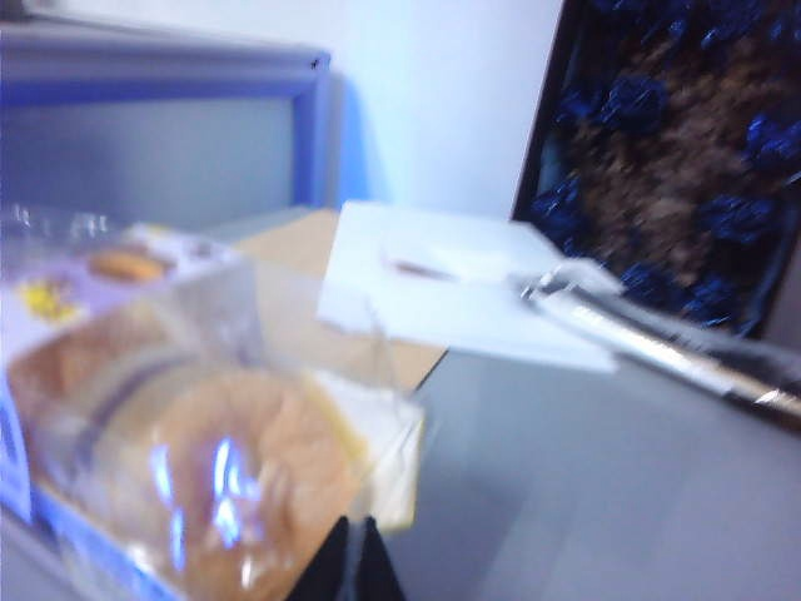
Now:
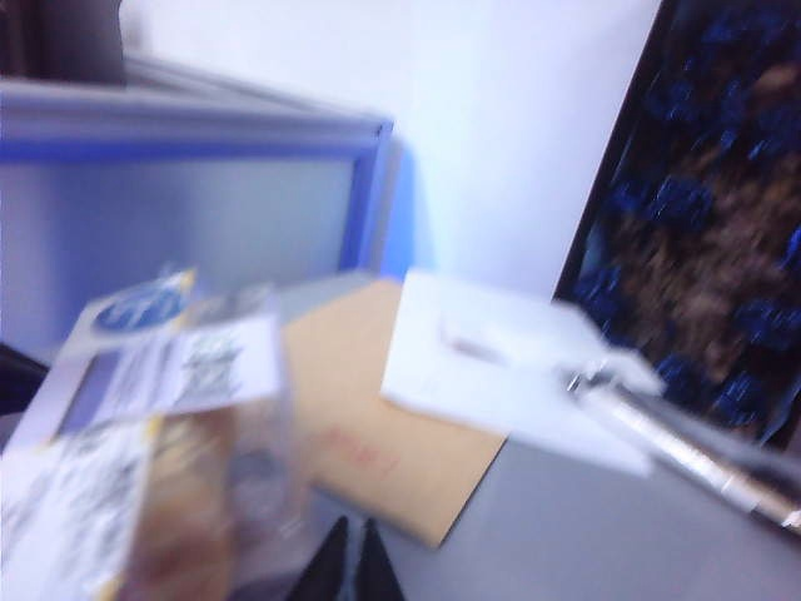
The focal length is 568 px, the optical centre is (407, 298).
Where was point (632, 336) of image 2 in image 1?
[596, 248]
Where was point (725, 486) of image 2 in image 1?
[695, 373]
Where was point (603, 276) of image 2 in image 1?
[561, 189]
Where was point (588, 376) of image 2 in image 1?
[543, 283]
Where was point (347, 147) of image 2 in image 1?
[283, 82]
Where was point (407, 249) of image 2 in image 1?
[362, 193]
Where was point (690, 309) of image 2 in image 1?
[653, 214]
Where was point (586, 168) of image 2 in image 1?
[537, 82]
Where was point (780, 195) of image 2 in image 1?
[737, 84]
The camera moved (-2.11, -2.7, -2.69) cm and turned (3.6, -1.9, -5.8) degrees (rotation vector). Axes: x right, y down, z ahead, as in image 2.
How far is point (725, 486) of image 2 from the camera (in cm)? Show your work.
In image 1: (695, 373)
Lens distortion: small
Without the rotation = (695, 373) rotated by (-3.6, 1.9, 5.8) degrees = (712, 442)
Parallax in y = 442 - 486 = -44 px
Pixels from centre = 442 - 298 = 144 px
Depth = (focal length * move down - pixels from centre * move ahead) / parallax = (568 * (-2.7) - 144 * (-2.69)) / (-44) = (-1533.6 - (-387.36)) / (-44) = -1146.24 / (-44) = 26.1 cm
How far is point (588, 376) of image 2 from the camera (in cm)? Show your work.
In image 1: (543, 283)
Lens distortion: small
Without the rotation = (543, 283) rotated by (-3.6, 1.9, 5.8) degrees = (562, 334)
Parallax in y = 334 - 376 = -42 px
Pixels from centre = 334 - 298 = 36 px
Depth = (focal length * move down - pixels from centre * move ahead) / parallax = (568 * (-2.7) - 36 * (-2.69)) / (-42) = (-1533.6 - (-96.84)) / (-42) = -1436.76 / (-42) = 34.2 cm
